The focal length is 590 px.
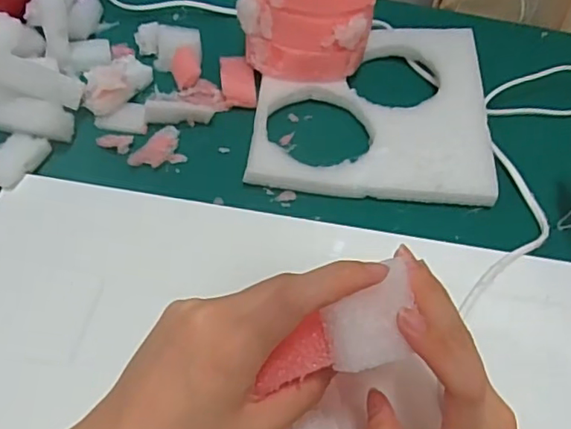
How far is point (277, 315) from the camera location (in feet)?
0.72

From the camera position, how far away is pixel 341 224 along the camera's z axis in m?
0.40

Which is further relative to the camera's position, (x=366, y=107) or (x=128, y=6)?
(x=128, y=6)

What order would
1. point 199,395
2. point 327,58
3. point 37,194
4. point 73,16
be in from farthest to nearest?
point 73,16 → point 327,58 → point 37,194 → point 199,395

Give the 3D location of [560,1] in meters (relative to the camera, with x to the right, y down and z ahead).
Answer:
(0.262, -0.203, 0.564)

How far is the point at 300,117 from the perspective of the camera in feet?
1.54

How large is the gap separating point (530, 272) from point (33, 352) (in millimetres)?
308

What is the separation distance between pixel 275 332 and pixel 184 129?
272mm

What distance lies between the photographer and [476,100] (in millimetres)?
459

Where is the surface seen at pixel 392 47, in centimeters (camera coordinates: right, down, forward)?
(9.2, -14.3, 50.7)

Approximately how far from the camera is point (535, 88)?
48.7 cm

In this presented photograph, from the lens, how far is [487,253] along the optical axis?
38.6 cm

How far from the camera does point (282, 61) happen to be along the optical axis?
456mm

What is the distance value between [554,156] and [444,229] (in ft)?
0.41

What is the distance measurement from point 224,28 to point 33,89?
0.19 metres

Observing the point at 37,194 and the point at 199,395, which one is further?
the point at 37,194

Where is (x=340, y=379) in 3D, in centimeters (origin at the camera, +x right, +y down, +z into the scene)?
(3.1, 9.3, 32.6)

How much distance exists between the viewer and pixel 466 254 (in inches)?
15.12

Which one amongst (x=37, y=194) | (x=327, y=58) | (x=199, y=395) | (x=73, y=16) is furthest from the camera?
(x=73, y=16)

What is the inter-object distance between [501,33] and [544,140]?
0.443ft

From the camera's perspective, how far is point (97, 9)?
52.5cm

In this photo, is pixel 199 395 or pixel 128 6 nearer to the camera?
pixel 199 395

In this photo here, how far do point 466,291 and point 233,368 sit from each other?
0.20 meters
